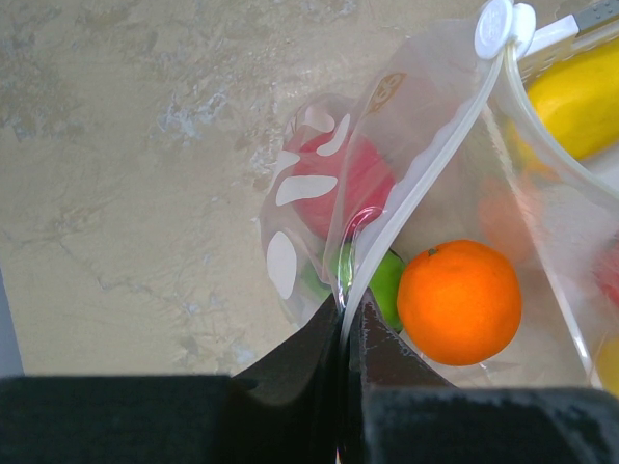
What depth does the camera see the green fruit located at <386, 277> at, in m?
0.280 m
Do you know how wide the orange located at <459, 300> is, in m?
0.071 m
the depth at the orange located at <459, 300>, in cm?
24.5 cm
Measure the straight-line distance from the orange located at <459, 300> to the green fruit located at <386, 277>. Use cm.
5.3 cm
